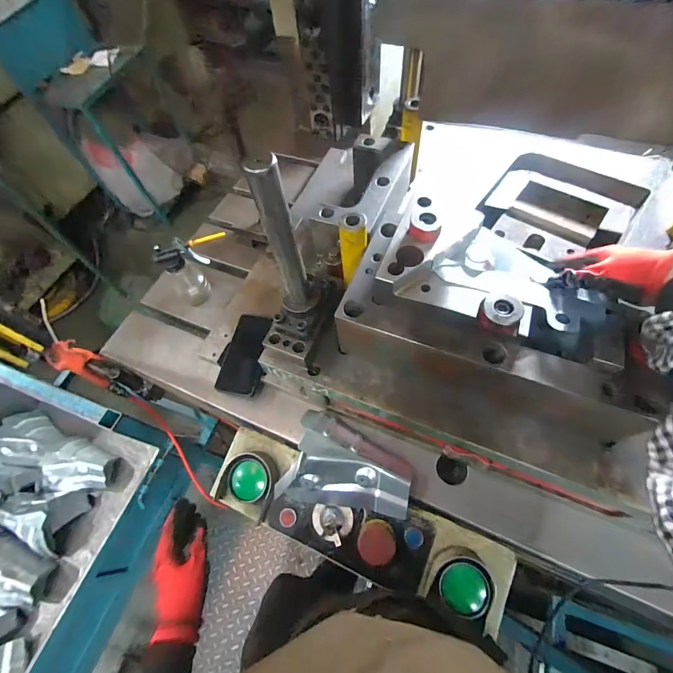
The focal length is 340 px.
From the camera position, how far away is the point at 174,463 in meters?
0.975

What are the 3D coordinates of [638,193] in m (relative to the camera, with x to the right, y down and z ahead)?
(0.573, -0.271, 0.639)

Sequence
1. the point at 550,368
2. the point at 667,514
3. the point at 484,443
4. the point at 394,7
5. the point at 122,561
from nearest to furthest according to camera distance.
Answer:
the point at 394,7 < the point at 667,514 < the point at 550,368 < the point at 484,443 < the point at 122,561

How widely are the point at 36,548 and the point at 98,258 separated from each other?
205.6 centimetres

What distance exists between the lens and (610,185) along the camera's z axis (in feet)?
2.183

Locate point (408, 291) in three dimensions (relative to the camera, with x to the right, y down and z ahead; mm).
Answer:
(89, -55, 416)

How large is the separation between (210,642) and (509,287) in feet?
4.388

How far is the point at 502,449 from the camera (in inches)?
17.45

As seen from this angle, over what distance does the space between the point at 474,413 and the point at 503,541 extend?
240 mm

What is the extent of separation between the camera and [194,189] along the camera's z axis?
8.116ft

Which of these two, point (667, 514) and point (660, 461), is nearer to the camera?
point (667, 514)

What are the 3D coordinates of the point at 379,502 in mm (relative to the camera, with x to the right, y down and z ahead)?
(69, 266, 539)

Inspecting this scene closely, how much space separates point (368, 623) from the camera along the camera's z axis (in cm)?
29.5

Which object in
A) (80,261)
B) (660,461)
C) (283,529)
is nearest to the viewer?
(660,461)

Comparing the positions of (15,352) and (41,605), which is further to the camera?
(41,605)

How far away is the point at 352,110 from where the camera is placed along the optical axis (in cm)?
44.3

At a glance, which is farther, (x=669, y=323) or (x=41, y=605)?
(x=41, y=605)

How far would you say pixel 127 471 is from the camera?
3.351 ft

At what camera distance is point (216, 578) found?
112.6 centimetres

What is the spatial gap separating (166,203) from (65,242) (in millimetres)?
699

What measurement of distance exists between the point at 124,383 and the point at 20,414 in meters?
0.570

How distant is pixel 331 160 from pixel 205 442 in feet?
2.974

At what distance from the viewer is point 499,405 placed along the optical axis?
433mm
